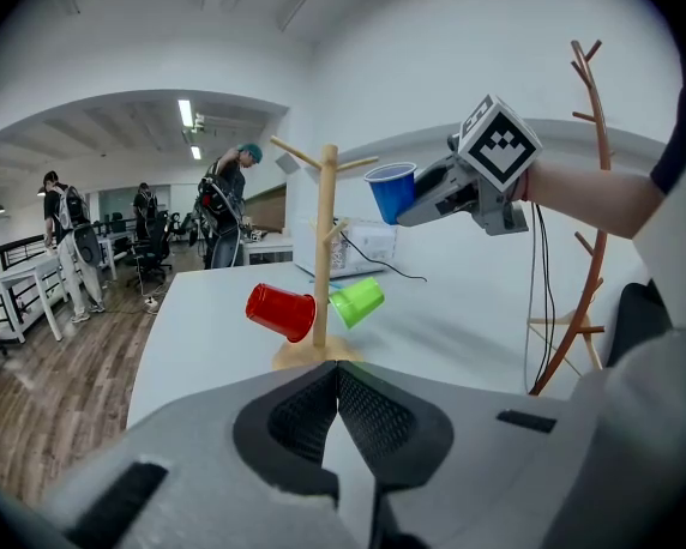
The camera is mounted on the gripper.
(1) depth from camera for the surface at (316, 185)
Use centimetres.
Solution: 173.2
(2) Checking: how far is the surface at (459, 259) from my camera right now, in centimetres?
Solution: 80.4
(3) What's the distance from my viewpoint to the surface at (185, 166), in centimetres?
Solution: 375.1
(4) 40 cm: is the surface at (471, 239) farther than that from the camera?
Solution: Yes
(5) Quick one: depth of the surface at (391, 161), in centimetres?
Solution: 103.7
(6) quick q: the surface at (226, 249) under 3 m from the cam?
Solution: Yes
